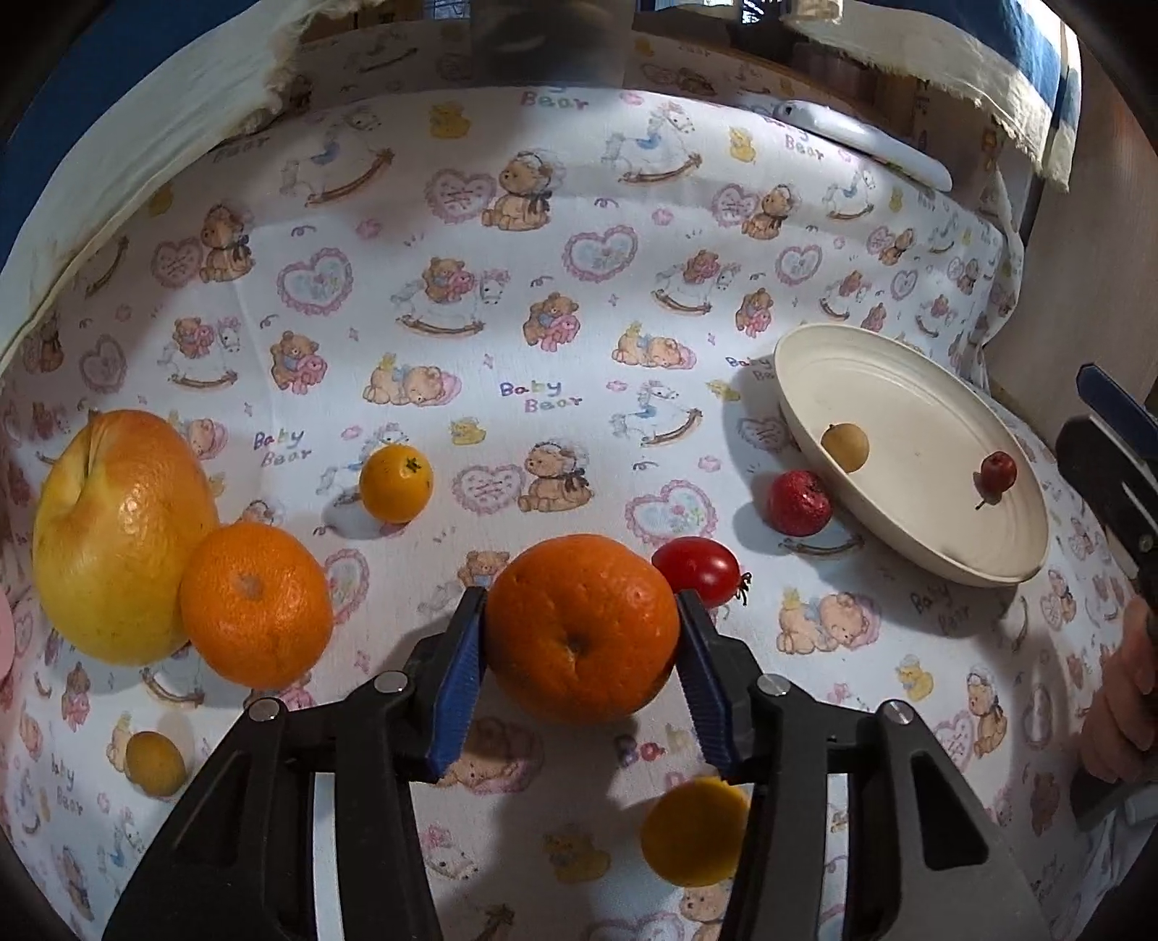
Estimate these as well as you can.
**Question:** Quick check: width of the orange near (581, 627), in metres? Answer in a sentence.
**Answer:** The true width of the orange near (581, 627) is 0.046 m.

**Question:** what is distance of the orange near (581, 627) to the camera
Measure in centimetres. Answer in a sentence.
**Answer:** The orange near (581, 627) appears at a camera distance of 9.4 cm.

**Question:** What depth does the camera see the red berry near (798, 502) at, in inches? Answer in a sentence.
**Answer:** The range from the camera to the red berry near (798, 502) is 5.9 in.

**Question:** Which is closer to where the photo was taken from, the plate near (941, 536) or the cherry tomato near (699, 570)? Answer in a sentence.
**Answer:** Of the plate near (941, 536) and the cherry tomato near (699, 570), nearest the camera position is the cherry tomato.

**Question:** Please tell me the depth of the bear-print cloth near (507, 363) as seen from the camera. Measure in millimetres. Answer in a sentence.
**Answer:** The distance from the camera to the bear-print cloth near (507, 363) is 219 mm.

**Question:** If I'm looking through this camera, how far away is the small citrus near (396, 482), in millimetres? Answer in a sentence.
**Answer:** The small citrus near (396, 482) has a depth from the camera of 142 mm.

